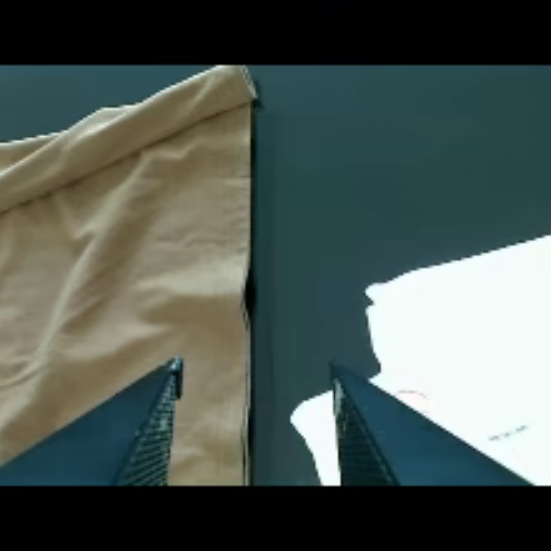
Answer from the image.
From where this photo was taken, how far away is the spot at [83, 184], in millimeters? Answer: 483 millimeters.
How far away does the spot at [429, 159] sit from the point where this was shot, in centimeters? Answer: 42.6 centimeters.
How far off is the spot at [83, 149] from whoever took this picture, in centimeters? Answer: 46.8 centimeters.
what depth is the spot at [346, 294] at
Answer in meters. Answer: 0.425 meters.
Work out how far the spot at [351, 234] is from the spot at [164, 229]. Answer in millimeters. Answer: 150 millimeters.
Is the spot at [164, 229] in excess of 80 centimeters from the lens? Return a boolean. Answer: False
